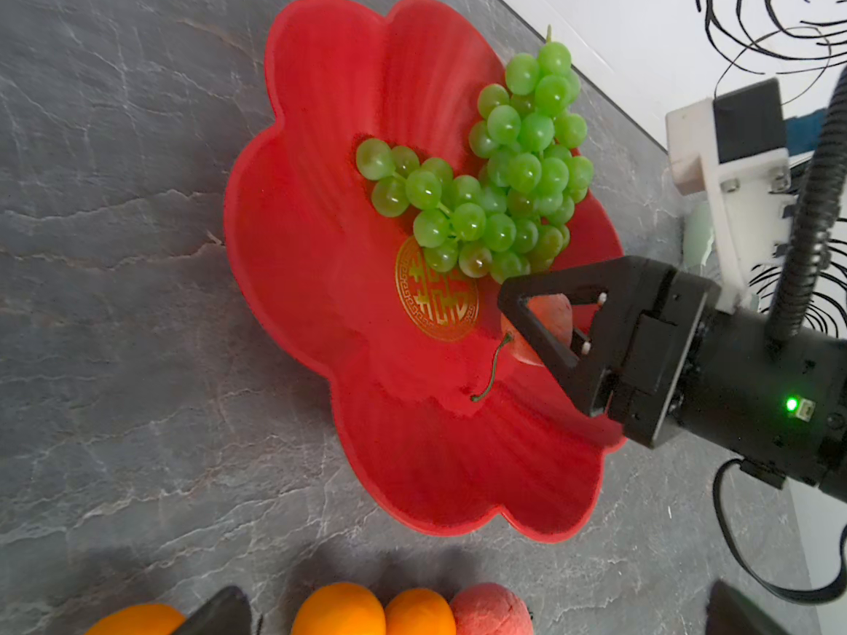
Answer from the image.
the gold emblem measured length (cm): 5.6
